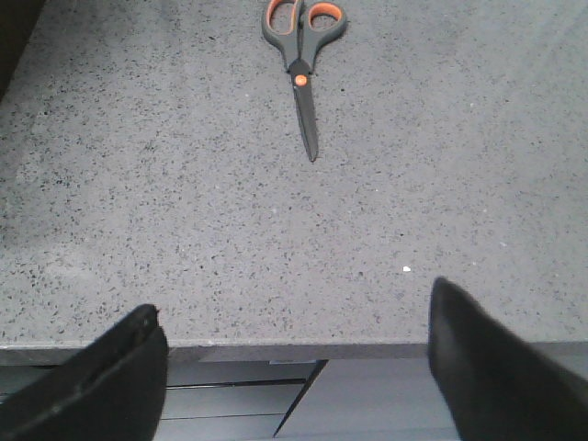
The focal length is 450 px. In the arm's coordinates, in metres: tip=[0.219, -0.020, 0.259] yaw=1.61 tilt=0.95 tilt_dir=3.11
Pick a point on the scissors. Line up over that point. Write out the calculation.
Scissors: pixel (299, 45)
Going straight down, the gripper lands at: (276, 428)
Error right in the picture ≈ 0.016 m
Error up in the picture ≈ 0.308 m
Picture right, in the arm's axes = (cos(yaw), sin(yaw)) = (cos(1.61), sin(1.61)) = (-0.039, 0.999)
Picture up, in the arm's axes = (-sin(yaw), cos(yaw)) = (-0.999, -0.039)
Move = error right × picture right + error up × picture up = 0.016 × (-0.039, 0.999) + 0.308 × (-0.999, -0.039) = (-0.308, 0.004) m
New position = tip + move = (0.219, -0.020) + (-0.308, 0.004) = (-0.089, -0.016) m
Length of the move = √((-0.308)² + 0.004²) = 0.308 m
Lined up to begin with (within 0.02 m)? 0.308 ≥ 0.02, so no
